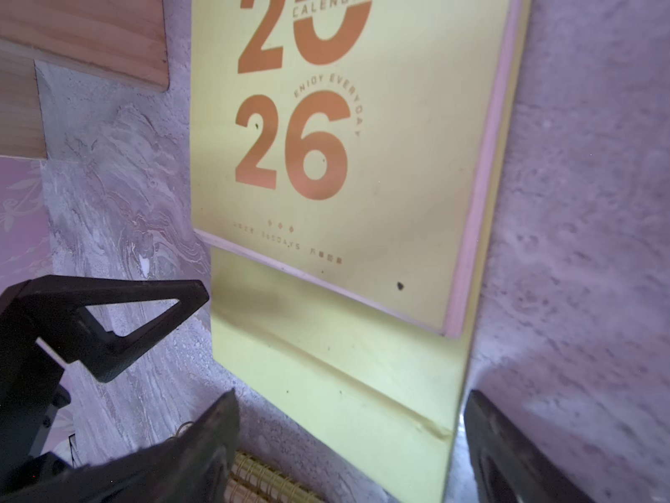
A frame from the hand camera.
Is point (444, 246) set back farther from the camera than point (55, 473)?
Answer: nope
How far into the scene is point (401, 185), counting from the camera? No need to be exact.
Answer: Roughly 90 millimetres.
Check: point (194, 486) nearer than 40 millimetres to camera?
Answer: nope
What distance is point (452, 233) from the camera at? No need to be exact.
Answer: Roughly 82 millimetres from the viewpoint.
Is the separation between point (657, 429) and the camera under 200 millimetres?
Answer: yep
